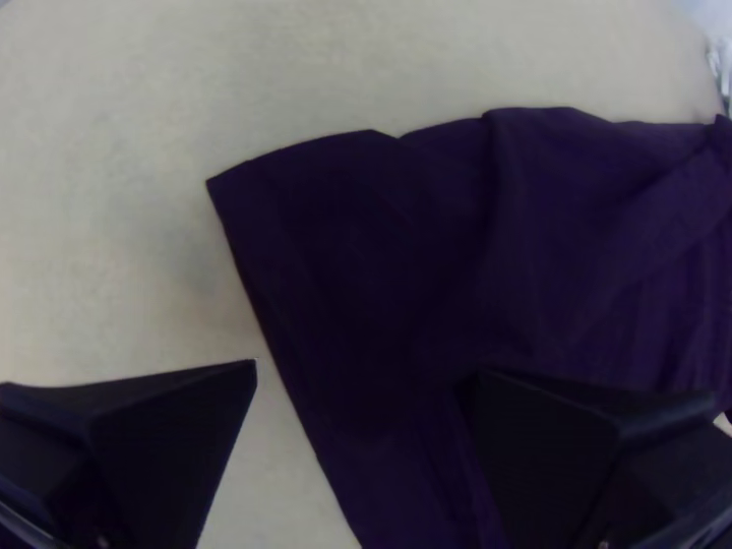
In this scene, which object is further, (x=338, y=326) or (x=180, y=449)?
(x=338, y=326)

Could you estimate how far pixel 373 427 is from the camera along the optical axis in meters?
0.145

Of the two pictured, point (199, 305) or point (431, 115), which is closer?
point (199, 305)

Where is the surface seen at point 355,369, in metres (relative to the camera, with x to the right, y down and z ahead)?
(-0.004, 0.040, 0.143)

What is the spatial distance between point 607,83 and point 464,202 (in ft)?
0.620

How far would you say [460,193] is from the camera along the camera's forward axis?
15.3 cm

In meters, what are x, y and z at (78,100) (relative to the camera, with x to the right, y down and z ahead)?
(-0.147, -0.092, 0.118)

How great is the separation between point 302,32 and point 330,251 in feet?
0.378

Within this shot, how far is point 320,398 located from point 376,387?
2.4 centimetres

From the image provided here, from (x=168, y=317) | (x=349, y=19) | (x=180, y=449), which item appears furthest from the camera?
(x=349, y=19)

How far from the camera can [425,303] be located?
0.147 m

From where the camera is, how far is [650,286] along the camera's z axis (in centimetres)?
18.0

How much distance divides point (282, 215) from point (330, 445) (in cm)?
10.3

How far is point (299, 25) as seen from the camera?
14.5 centimetres

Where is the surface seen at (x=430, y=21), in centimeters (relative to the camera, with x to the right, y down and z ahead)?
(3.8, -14.5, 16.1)

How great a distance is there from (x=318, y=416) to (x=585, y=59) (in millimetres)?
296

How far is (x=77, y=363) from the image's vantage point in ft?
0.388

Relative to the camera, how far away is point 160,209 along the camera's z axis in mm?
130

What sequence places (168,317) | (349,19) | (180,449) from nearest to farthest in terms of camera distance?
1. (180,449)
2. (168,317)
3. (349,19)

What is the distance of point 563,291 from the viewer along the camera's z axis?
162 mm

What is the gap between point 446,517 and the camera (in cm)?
15.5

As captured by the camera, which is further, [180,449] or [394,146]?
[394,146]

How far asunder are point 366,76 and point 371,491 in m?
0.201
